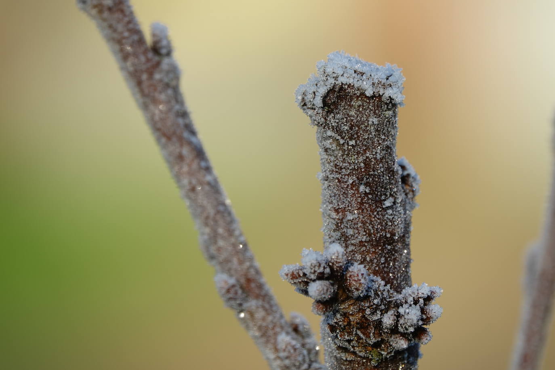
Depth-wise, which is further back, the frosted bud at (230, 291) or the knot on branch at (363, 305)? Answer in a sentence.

I'd go with the knot on branch.

